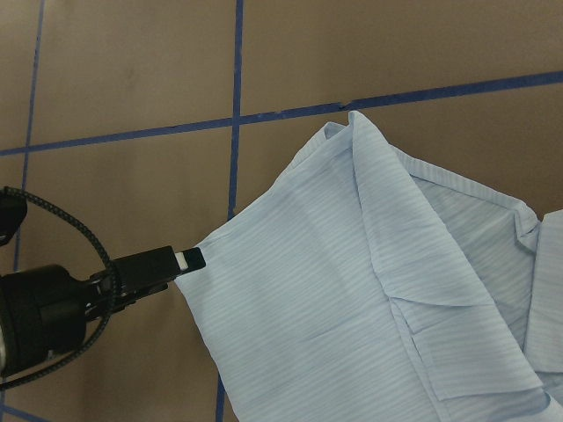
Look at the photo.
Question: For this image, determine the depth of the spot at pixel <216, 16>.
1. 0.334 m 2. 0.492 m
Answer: 2. 0.492 m

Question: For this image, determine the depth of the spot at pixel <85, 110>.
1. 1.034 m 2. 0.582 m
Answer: 2. 0.582 m

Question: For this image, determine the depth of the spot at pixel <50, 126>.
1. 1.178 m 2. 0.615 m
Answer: 2. 0.615 m

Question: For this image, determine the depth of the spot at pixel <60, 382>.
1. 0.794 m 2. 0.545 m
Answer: 2. 0.545 m

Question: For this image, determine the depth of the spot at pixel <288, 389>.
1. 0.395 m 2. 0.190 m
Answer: 1. 0.395 m

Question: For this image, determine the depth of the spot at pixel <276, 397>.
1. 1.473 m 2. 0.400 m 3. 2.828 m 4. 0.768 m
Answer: 2. 0.400 m

